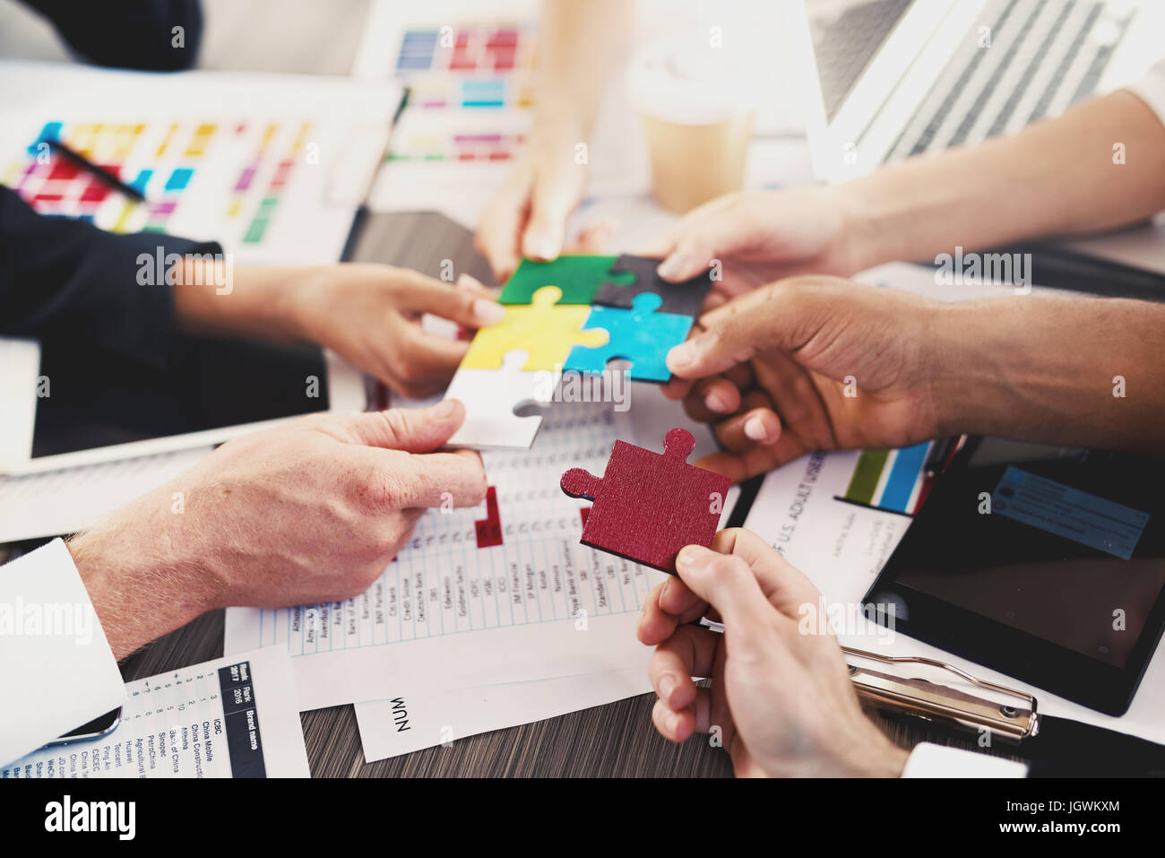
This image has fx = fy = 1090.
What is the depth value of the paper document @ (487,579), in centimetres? Roughly 58.4 centimetres from the viewpoint.
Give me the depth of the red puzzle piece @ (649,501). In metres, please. Maybe 0.517 metres.
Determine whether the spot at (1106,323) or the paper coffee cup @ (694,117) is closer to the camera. It's the spot at (1106,323).
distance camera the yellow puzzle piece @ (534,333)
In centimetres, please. Close to 62.9 centimetres.
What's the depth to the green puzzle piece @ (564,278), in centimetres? Looks like 66.4 centimetres.
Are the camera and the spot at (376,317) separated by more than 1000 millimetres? Nope
